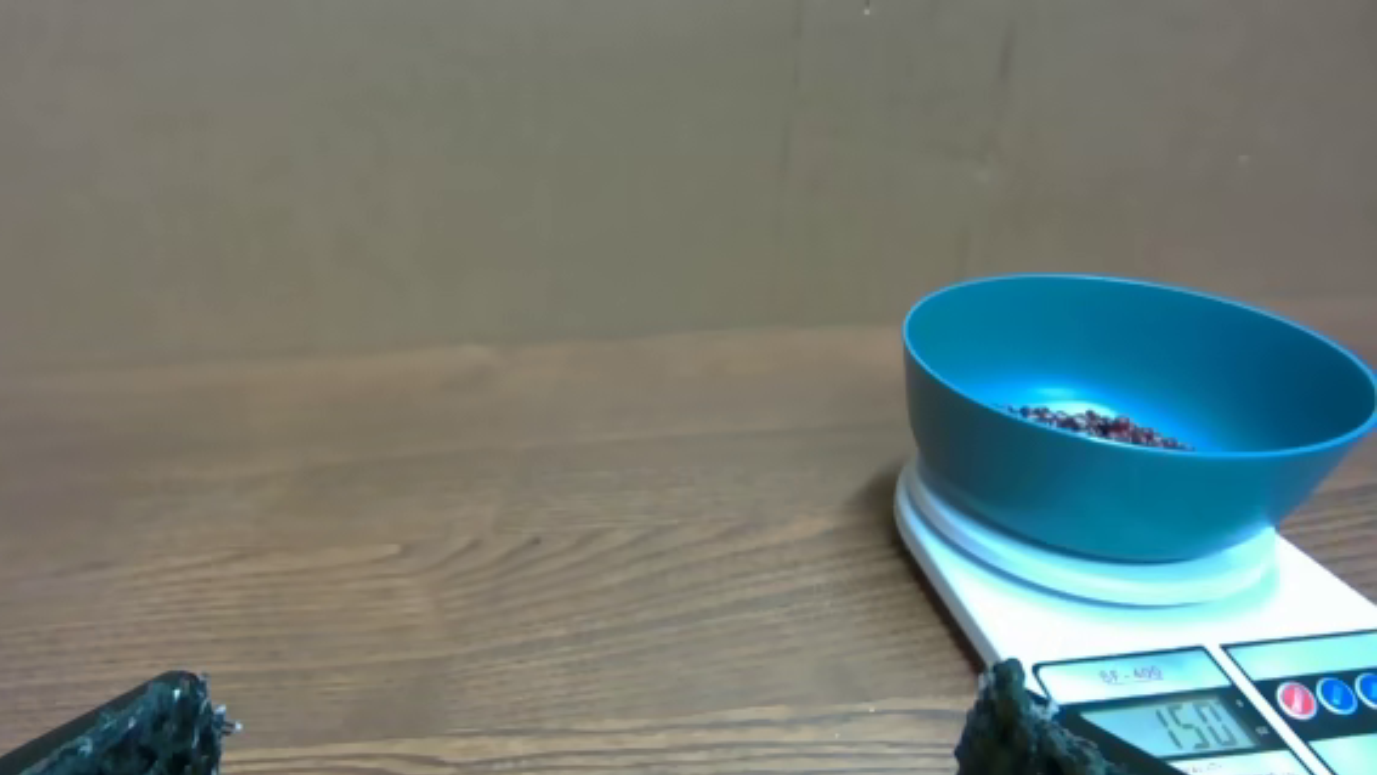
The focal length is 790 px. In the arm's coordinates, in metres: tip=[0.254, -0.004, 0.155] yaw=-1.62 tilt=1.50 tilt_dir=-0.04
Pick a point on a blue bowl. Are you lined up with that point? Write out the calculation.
Blue bowl: at (1164, 355)
Where the gripper would land if lowered vertically: below the image
Error right in the image ≈ 0.266 m
Error up in the image ≈ 0.282 m
Image right, in the arm's axes = (cos(yaw), sin(yaw)) = (cos(-1.62), sin(-1.62)) = (-0.049, -0.999)
Image up, in the arm's axes = (-sin(yaw), cos(yaw)) = (0.999, -0.049)
Move = error right * image right + error up * image up = 0.266 * (-0.049, -0.999) + 0.282 * (0.999, -0.049) = (0.269, -0.280) m
Goal = tip + move = (0.254, -0.004) + (0.269, -0.280) = (0.523, -0.284) m
Length of the move = sqrt(0.269^2 + (-0.280)^2) = 0.388 m
Lined up (within 0.02 m)? 0.388 >= 0.02, so no
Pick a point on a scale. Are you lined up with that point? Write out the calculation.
Scale: at (1208, 654)
Where the gripper would land if lowered vertically: below the image
Error right in the image ≈ 0.218 m
Error up in the image ≈ 0.145 m
Image right, in the arm's axes = (cos(yaw), sin(yaw)) = (cos(-1.62), sin(-1.62)) = (-0.049, -0.999)
Image up, in the arm's axes = (-sin(yaw), cos(yaw)) = (0.999, -0.049)
Move = error right * image right + error up * image up = 0.218 * (-0.049, -0.999) + 0.145 * (0.999, -0.049) = (0.134, -0.225) m
Goal = tip + move = (0.254, -0.004) + (0.134, -0.225) = (0.388, -0.229) m
Length of the move = sqrt(0.134^2 + (-0.225)^2) = 0.262 m
Lined up (within 0.02 m)? 0.262 >= 0.02, so no
